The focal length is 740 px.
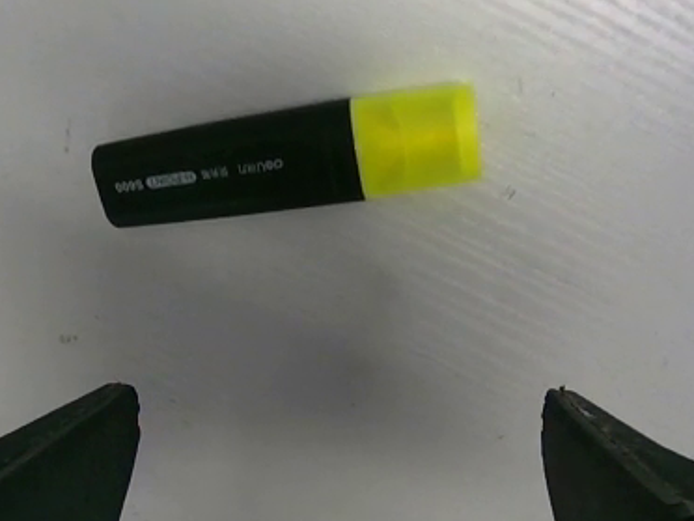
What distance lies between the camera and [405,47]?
0.198 metres

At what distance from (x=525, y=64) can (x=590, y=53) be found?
17 millimetres

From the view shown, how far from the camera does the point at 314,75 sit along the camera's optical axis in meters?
0.202

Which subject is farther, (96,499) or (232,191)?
(232,191)

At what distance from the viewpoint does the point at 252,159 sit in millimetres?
196

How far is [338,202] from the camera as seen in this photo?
203 millimetres

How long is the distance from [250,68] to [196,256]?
0.057 meters

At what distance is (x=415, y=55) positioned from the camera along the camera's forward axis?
0.199 m

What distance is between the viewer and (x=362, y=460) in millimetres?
244

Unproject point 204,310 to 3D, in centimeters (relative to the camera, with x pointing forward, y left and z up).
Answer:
(22.8, 4.4, -1.6)

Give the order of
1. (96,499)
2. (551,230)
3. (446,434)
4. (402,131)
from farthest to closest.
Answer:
(446,434) > (551,230) > (402,131) > (96,499)

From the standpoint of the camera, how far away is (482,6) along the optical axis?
0.194 meters

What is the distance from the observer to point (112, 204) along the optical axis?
20.6 cm

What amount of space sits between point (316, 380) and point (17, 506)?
140 mm

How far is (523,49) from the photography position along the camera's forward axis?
197mm

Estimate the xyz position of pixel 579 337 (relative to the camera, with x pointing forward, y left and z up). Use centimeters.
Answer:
(22.5, -7.2, -2.4)

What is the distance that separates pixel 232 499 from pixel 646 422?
143 millimetres

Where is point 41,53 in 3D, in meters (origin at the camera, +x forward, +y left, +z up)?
(0.203, 0.082, 0.056)

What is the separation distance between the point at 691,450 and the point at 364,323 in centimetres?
11.9

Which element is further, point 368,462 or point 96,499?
point 368,462

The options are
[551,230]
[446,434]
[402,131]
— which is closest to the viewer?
[402,131]

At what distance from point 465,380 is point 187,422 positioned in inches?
3.66

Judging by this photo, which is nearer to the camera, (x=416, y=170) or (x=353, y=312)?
(x=416, y=170)
